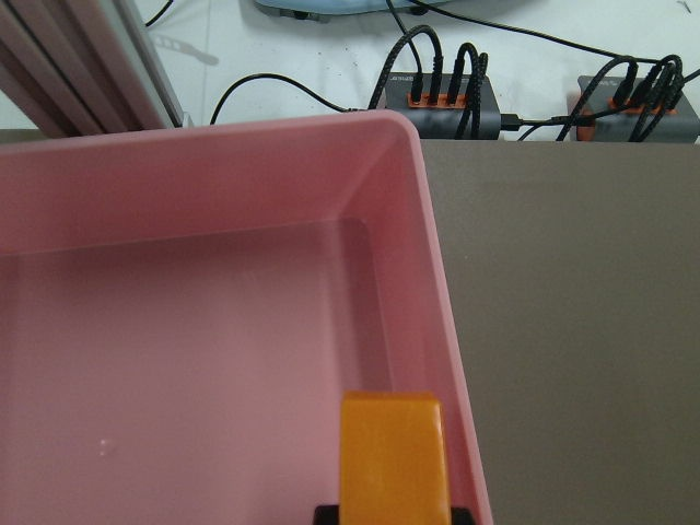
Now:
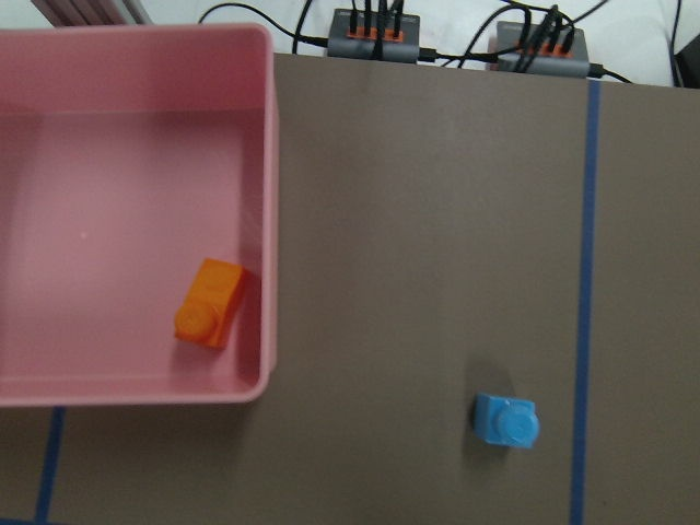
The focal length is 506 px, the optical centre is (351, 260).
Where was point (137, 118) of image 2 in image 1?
[169, 250]
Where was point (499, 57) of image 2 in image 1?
[597, 120]
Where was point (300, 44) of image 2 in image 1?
hidden
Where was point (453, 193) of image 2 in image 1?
[626, 312]
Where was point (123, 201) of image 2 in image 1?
[162, 381]
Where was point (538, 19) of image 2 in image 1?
[644, 71]
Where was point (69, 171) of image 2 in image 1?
[72, 341]
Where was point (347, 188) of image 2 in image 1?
[485, 322]
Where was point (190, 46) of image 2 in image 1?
[279, 153]
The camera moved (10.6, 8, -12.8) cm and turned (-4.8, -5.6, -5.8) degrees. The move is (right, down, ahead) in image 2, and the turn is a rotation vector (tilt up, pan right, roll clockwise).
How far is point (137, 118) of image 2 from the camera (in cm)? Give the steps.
Same point in image 1: (169, 250)
Lens distortion: small
Without the rotation = (169, 250) rotated by (4.8, 5.6, 5.8) degrees = (226, 193)
Disparity in x = 226 − 137 = 89 px
Pixels from centre = 226 − 351 = -125 px
Depth = (focal length × move right − pixels from centre × move ahead) / disparity = (506 × 10.6 − (-125) × (-12.8)) / 89 = (5363.6 − 1600) / 89 = 3763.6 / 89 = 42.3 cm
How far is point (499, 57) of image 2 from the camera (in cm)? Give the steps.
Same point in image 1: (597, 120)
Lens distortion: small
Without the rotation = (597, 120) rotated by (4.8, 5.6, 5.8) degrees = (686, 94)
Disparity in x = 686 − 499 = 187 px
Pixels from centre = 686 − 351 = 335 px
Depth = (focal length × move right − pixels from centre × move ahead) / disparity = (506 × 10.6 − 335 × (-12.8)) / 187 = (5363.6 − (-4288)) / 187 = 9651.6 / 187 = 51.6 cm
